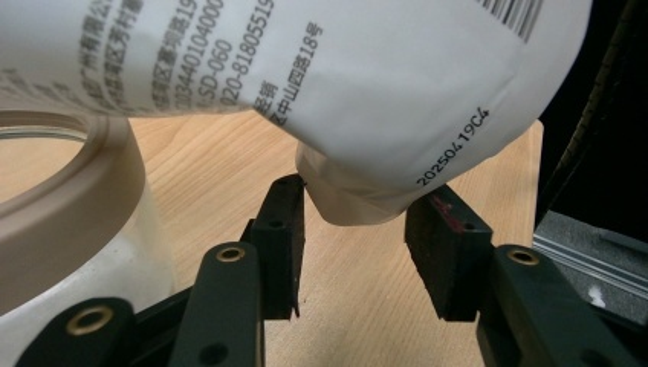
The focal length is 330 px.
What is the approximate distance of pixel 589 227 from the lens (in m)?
1.152

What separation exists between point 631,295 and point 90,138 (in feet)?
4.332

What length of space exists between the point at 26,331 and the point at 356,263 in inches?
5.25

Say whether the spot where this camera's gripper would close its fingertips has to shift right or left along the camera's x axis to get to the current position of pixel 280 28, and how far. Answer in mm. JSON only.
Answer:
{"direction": "left", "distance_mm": 17}

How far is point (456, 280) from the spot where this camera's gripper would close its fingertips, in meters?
0.049

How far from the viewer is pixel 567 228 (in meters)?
1.140

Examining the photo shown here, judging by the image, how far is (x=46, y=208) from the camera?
61 millimetres

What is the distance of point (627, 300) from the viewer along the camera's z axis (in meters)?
0.934

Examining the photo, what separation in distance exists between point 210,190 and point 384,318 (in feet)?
0.420

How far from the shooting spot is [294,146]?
10.06 inches

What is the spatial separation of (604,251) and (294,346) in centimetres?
132.1

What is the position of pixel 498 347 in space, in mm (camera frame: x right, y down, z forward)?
(34, 32, 64)

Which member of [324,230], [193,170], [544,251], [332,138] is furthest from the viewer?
[544,251]

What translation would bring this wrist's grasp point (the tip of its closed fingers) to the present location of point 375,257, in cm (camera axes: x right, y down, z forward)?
(1.7, 3.2, 6.3)

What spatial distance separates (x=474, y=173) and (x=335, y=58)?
21.9 centimetres

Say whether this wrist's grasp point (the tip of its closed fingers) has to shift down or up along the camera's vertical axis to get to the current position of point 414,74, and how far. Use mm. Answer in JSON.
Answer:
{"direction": "up", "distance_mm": 28}

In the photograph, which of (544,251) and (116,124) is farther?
(544,251)

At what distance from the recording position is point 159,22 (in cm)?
5.4

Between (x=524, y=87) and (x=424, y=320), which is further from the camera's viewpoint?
(x=424, y=320)

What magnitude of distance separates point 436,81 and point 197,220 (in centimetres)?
16.0

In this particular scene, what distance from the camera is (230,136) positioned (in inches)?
10.21

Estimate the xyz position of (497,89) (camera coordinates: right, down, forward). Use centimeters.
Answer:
(3.5, -1.9, 6.6)

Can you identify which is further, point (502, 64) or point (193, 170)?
point (193, 170)

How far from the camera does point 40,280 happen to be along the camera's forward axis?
2.45 inches

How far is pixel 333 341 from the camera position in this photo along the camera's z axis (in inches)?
5.46

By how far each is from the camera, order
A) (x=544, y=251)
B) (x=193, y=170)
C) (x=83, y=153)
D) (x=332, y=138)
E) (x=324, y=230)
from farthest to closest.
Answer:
(x=544, y=251), (x=193, y=170), (x=324, y=230), (x=83, y=153), (x=332, y=138)

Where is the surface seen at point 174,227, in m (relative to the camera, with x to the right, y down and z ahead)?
(-0.082, 0.024, 0.181)
